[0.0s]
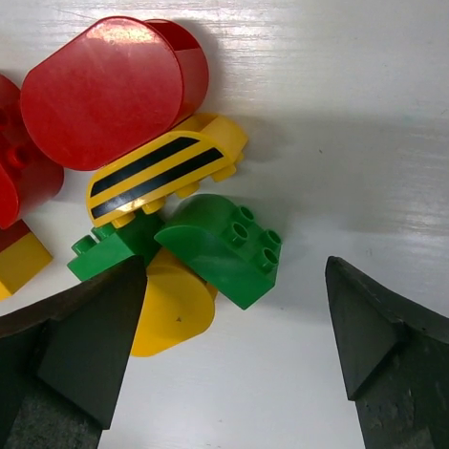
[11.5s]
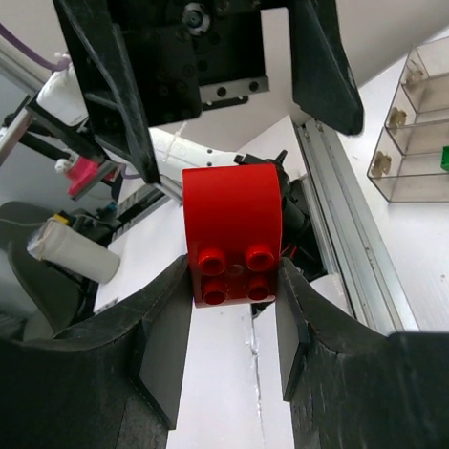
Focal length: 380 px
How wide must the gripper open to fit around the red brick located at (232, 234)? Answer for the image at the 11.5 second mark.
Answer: 32 mm
